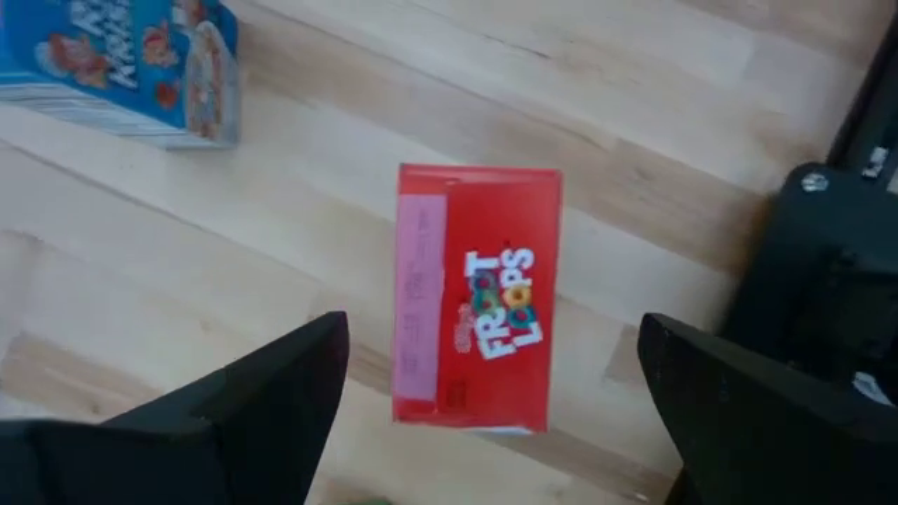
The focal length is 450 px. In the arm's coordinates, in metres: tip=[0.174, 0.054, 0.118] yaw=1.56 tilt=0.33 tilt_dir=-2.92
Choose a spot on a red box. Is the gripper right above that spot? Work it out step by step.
Red box: at (477, 298)
Where the gripper would land: (497, 323)
Offset right in the picture ≈ -0.005 m
Offset up in the picture ≈ 0.007 m
Picture right, in the arm's axes = (cos(yaw), sin(yaw)) = (cos(1.56), sin(1.56)) = (0.011, 1.000)
Picture up, in the arm's axes = (-sin(yaw), cos(yaw)) = (-1.000, 0.011)
Move = offset right × picture right + offset up × picture up = -0.005 × (0.011, 1.000) + 0.007 × (-1.000, 0.011) = (-0.007, -0.005) m
Target = tip + move = (0.174, 0.054) + (-0.007, -0.005) = (0.167, 0.049) m
Distance to move = √((-0.007)² + (-0.005)²) = 0.009 m
Lined up (within 0.02 m)? 0.009 < 0.02, so yes
